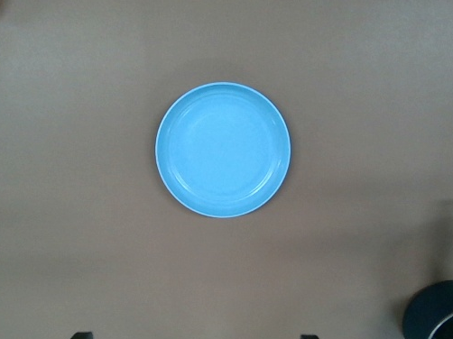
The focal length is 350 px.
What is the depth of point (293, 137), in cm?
52.8
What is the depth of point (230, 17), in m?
0.481
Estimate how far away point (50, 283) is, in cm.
60.0
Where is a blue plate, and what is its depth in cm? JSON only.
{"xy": [222, 147], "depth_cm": 52.8}
